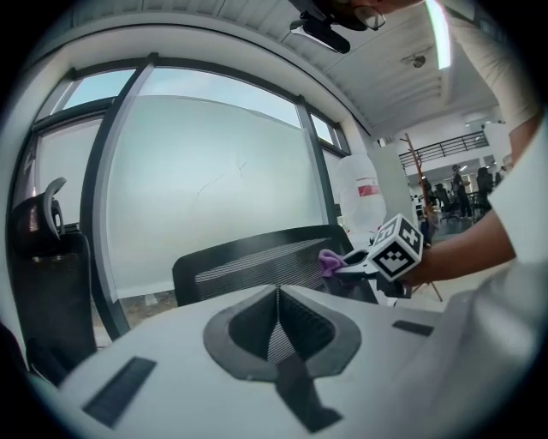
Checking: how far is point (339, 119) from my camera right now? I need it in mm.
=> about 1696 mm
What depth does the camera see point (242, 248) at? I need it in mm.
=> about 278 mm
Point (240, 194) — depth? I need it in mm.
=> about 813 mm
